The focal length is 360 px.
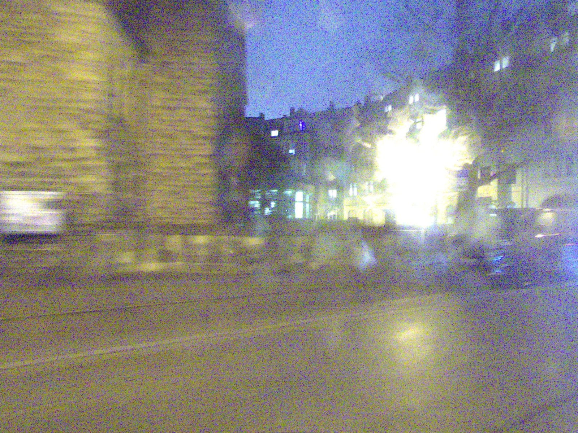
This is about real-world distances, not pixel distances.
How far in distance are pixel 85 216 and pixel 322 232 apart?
20.3 ft

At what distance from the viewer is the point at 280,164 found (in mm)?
17084

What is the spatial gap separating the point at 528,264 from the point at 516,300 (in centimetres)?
226

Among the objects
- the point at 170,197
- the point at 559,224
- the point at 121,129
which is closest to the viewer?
the point at 559,224

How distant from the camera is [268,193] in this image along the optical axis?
16.3 meters

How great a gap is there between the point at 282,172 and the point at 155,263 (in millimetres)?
9242

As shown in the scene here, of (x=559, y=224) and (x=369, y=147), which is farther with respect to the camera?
(x=369, y=147)

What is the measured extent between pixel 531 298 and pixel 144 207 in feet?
36.3

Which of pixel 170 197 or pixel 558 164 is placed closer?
pixel 170 197

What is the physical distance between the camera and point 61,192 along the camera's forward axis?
8.87 metres

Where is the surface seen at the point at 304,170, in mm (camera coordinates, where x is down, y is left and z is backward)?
(-7454, -2631, -59731)

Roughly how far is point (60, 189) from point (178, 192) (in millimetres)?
3821

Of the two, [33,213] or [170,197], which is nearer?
[33,213]

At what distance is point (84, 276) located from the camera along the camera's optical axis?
8.20m

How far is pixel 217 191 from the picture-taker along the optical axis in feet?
46.1

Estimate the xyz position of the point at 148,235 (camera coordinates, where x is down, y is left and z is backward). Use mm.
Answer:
(451, 3527, -8987)

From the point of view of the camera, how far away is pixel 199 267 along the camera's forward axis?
9.04 meters

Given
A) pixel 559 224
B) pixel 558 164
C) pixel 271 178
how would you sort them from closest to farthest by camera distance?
pixel 559 224
pixel 271 178
pixel 558 164

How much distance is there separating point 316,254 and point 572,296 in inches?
229

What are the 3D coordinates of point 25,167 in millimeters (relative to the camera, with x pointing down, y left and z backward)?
(-1145, 6470, -8862)

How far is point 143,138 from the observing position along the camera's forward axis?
1219cm

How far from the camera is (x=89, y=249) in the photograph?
8932mm

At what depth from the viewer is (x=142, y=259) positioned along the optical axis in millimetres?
8971
